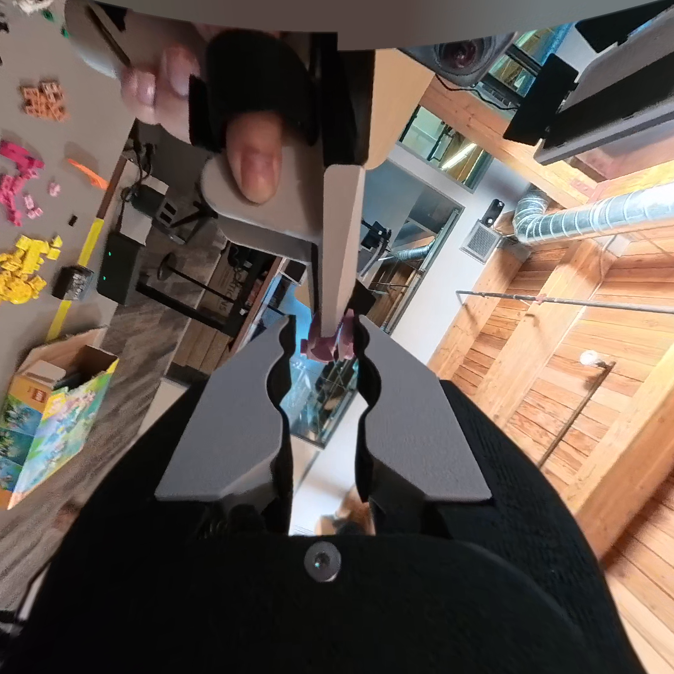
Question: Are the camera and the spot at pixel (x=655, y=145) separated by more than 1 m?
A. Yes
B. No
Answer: A. Yes

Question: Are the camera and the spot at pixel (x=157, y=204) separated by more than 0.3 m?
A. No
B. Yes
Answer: B. Yes

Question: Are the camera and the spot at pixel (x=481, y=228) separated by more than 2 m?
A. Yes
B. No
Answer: A. Yes

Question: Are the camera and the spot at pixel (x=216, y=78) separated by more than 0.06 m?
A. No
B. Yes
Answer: B. Yes

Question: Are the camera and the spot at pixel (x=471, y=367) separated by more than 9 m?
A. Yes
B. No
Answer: B. No

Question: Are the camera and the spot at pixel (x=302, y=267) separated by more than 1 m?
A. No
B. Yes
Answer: B. Yes

